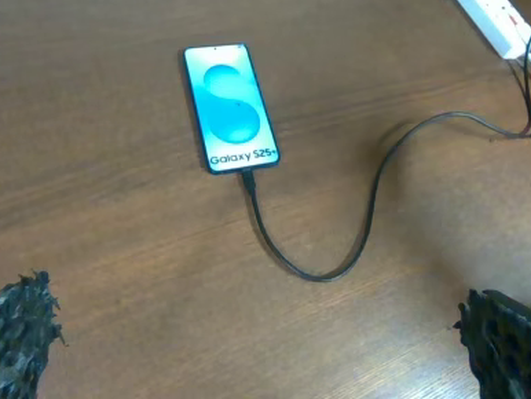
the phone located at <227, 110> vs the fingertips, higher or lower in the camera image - higher
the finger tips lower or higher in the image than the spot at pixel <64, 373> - higher
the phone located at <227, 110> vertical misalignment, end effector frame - 3.9 in down
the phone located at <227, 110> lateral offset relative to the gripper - 1.6 in to the left
